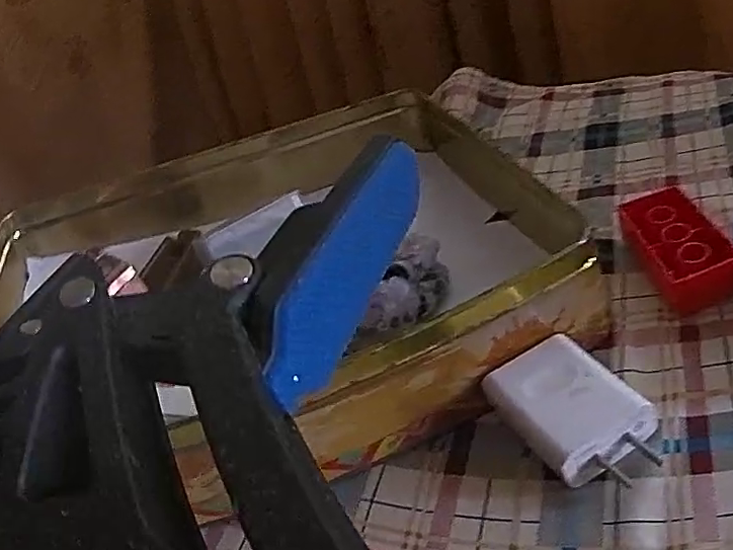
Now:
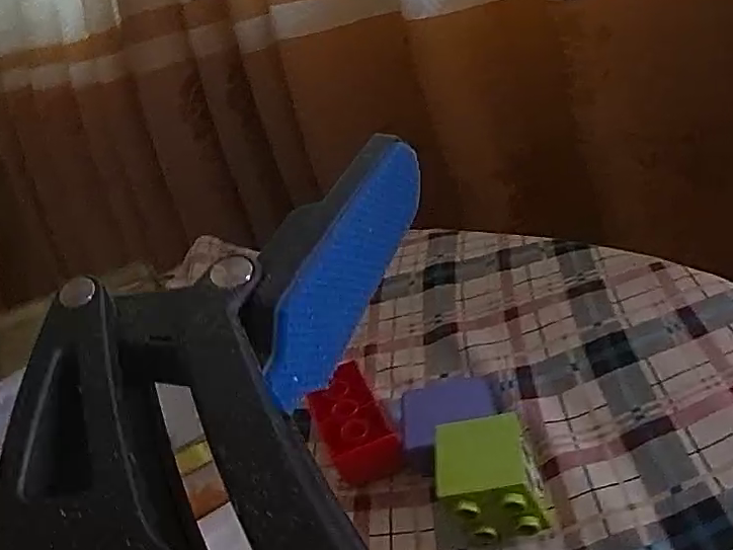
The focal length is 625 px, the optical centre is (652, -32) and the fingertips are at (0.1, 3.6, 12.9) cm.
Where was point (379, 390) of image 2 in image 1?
[705, 215]
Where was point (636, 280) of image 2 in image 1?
out of view
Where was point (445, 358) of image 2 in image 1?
out of view
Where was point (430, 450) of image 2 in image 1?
out of view
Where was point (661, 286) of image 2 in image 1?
out of view
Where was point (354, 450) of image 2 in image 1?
[696, 273]
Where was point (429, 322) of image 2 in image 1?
out of view
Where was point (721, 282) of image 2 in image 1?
out of view
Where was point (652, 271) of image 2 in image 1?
out of view
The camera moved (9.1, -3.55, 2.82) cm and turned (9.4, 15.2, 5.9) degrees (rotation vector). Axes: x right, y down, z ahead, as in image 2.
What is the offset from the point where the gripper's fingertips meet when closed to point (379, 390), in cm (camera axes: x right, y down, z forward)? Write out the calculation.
Same point in image 1: (705, 215)
Lens distortion: too large to triangulate
Depth ≈ 22.5 cm
Right of the camera ≈ -13.0 cm
Down from the camera ≈ 20.0 cm
From the fingertips = (right, down, depth) − fingertips = (-13.0, 20.0, 22.5) − (0.1, 3.6, 12.9) = (-13.1, 16.4, 9.6) cm
If I closed now, would that point be between the fingertips? no
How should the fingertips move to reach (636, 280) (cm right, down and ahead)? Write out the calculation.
Same point in image 1: out of view, so can't triangulate
Depth ≈ 29.2 cm
Right of the camera ≈ -0.8 cm
Down from the camera ≈ 16.0 cm
From the fingertips = (right, down, depth) − fingertips = (-0.8, 16.0, 29.2) − (0.1, 3.6, 12.9) = (-0.9, 12.4, 16.3) cm
If I closed now, would that point be between the fingertips? no
